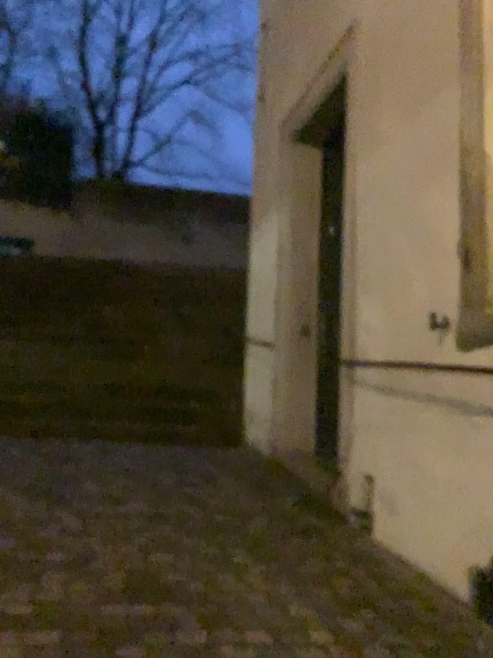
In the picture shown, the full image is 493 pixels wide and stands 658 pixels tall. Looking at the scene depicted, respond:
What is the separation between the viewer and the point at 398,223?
3359 millimetres

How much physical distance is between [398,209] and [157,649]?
210 cm

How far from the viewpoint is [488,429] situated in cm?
253

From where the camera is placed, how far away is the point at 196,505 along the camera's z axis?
11.9ft

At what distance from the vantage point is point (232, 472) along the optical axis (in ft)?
14.5

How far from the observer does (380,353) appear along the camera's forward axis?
11.3 ft

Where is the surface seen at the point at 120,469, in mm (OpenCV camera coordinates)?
(-701, 781, 4316)

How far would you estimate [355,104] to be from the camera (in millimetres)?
3893

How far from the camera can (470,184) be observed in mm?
2893

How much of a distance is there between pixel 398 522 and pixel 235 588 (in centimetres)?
85

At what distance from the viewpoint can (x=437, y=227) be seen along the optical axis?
3.00 m

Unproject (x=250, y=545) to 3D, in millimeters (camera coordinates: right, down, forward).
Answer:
(16, 854, 3072)

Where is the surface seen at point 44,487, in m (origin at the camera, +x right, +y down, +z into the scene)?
(-1.00, 0.78, 3.81)

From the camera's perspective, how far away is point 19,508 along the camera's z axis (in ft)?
11.1

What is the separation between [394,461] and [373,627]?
3.22ft
